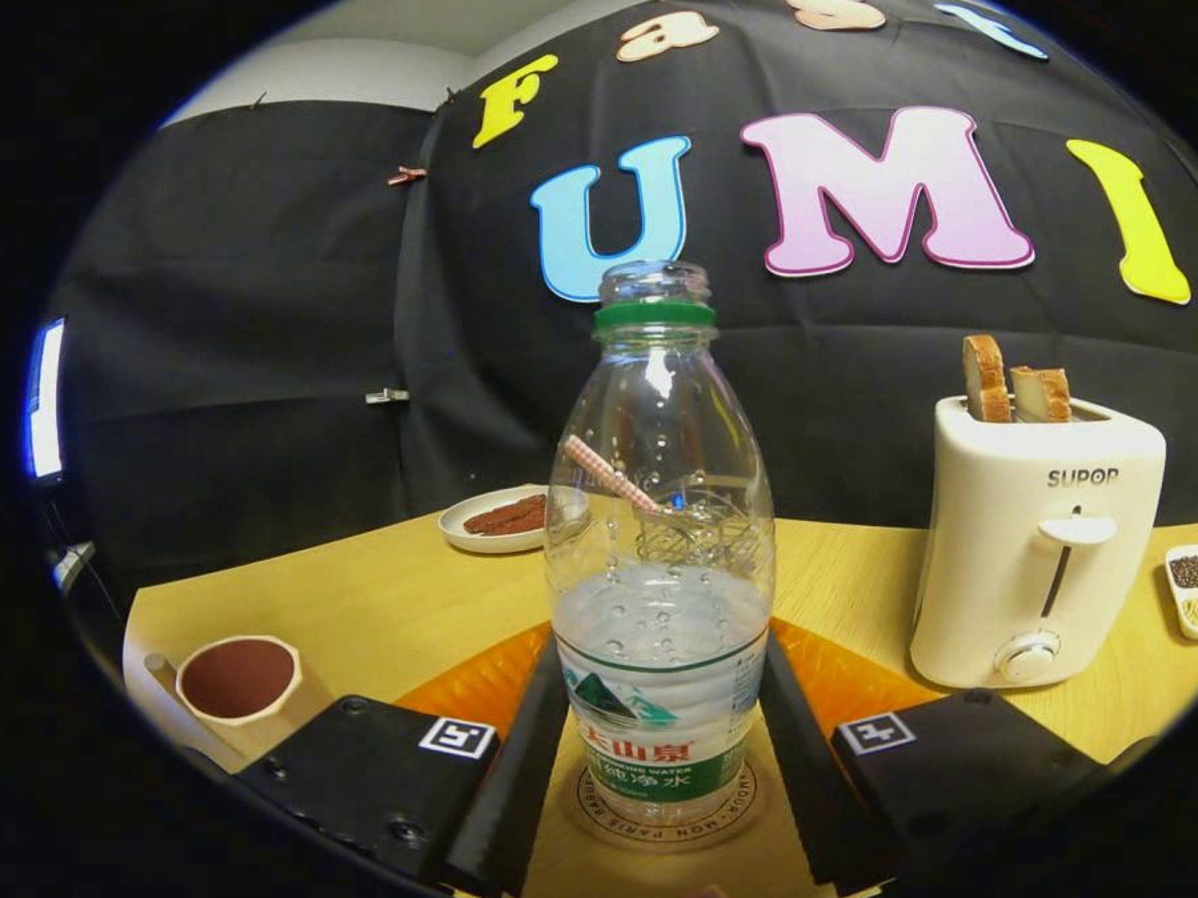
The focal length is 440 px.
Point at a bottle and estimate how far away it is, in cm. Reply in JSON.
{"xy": [657, 561], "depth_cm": 9.5}
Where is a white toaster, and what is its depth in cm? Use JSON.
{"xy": [982, 601], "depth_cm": 14.5}
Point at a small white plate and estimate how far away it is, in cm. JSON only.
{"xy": [521, 541], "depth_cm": 46.1}
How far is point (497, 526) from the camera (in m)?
0.516
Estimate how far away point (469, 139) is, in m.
0.769
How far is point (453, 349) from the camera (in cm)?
89.5
